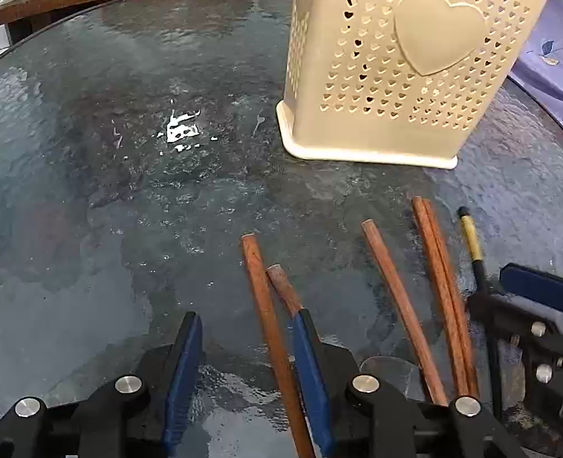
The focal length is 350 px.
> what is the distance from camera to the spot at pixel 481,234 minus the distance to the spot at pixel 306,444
Something like 86 mm.
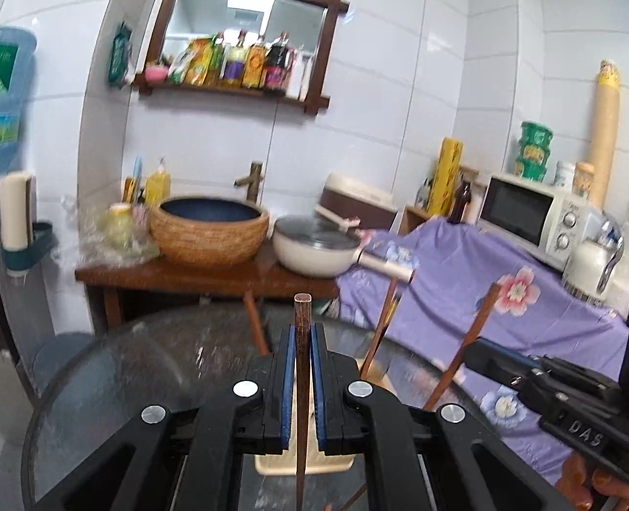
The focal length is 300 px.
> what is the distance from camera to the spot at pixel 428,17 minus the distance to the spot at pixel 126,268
Something like 323 mm.
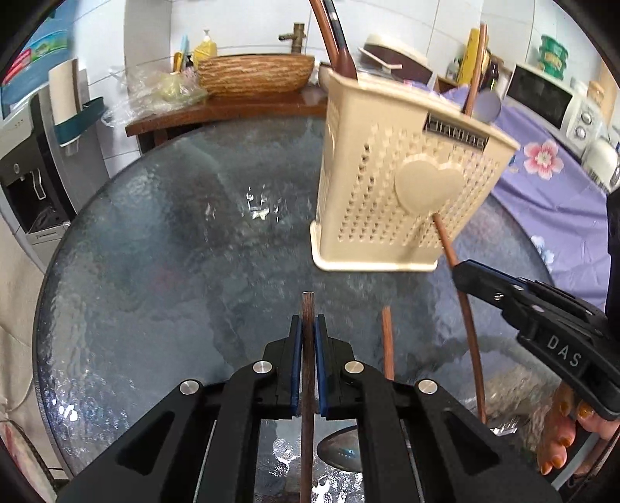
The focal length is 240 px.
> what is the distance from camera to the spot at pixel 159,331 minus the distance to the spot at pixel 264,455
Something like 43 mm.
